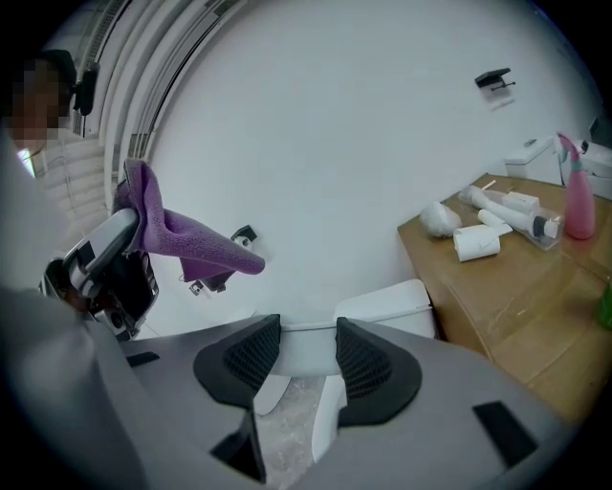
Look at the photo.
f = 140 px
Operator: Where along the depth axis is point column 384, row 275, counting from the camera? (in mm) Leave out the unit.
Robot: 733
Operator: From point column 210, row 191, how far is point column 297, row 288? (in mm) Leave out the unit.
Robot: 903
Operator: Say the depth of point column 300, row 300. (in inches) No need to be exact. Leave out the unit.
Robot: 39
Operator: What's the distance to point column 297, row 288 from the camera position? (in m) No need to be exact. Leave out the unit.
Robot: 0.96
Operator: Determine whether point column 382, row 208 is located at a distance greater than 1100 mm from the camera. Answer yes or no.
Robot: No.
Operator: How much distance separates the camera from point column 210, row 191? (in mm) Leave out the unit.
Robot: 864
